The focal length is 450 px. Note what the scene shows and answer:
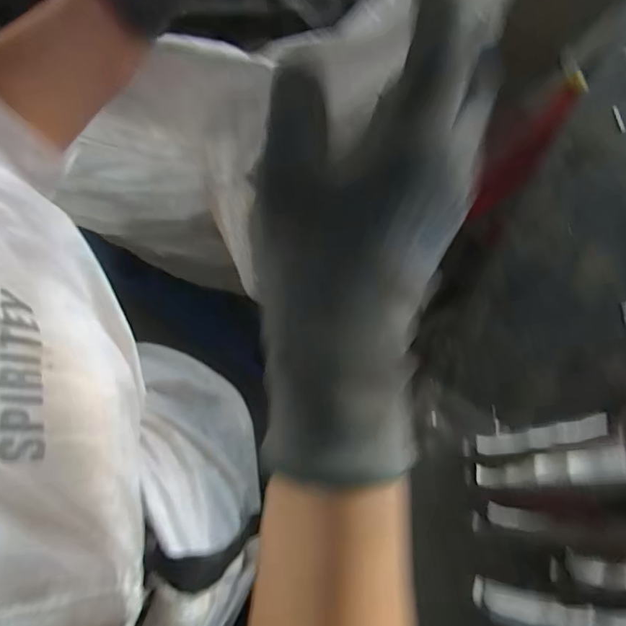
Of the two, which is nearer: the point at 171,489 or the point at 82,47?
the point at 82,47

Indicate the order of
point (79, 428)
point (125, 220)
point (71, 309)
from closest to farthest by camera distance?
1. point (79, 428)
2. point (71, 309)
3. point (125, 220)

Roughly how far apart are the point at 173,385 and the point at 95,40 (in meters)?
0.27

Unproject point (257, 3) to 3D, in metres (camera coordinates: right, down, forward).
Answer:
(-0.053, -0.297, 0.415)

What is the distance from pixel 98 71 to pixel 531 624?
0.48 meters

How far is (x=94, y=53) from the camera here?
0.27 meters

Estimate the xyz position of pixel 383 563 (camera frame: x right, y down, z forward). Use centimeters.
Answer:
(2.2, 8.1, 15.5)

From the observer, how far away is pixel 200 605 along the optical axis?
0.29m

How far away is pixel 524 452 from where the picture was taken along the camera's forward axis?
376 mm

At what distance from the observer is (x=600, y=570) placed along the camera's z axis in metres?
0.35

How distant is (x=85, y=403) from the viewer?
0.22m

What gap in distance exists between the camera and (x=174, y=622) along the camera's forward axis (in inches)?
11.05

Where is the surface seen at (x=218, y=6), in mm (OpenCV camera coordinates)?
(-90, -291, 409)

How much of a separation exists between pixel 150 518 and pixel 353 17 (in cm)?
38.1

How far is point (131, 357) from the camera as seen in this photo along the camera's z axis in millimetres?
284

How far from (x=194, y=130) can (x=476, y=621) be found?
470 millimetres

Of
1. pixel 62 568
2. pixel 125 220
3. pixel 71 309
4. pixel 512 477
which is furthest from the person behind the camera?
pixel 125 220

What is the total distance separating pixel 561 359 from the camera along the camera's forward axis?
41.7 centimetres

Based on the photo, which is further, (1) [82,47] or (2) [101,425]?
(1) [82,47]

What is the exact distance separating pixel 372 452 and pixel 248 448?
339mm

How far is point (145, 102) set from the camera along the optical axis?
38.2 centimetres

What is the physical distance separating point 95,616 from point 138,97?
369 millimetres

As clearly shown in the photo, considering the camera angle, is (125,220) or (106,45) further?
(125,220)
